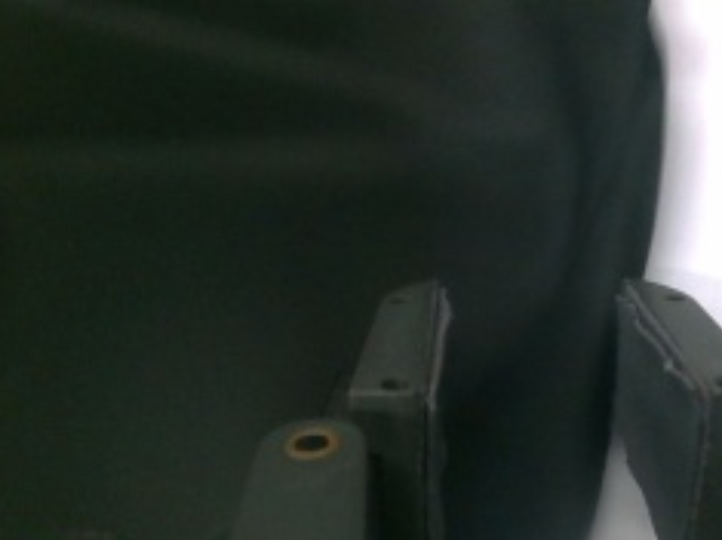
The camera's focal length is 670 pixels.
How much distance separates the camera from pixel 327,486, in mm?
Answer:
About 65 millimeters from the camera.
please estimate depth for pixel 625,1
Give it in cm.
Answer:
I'd estimate 16.3 centimeters.
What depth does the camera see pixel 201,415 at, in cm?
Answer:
I'd say 14.9 centimeters.
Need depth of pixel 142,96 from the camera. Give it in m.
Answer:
0.192 meters from the camera.
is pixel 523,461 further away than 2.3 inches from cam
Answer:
Yep
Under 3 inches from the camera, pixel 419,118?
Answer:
Nope
